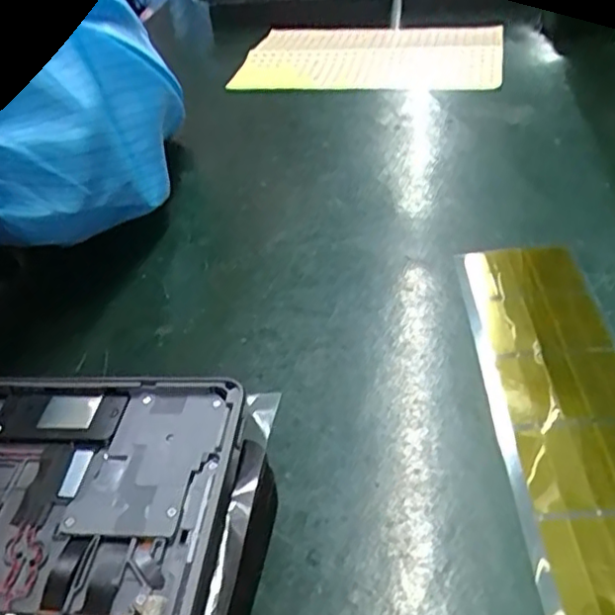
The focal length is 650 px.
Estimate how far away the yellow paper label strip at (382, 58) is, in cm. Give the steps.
Opposite edges: (245, 58), (503, 58)
True span ~ 20.4 cm
Span in the image = 503 - 245 = 258 px
Depth = focal length * true span / span in the image = 650 * 20.4 / 258 = 51.4 cm
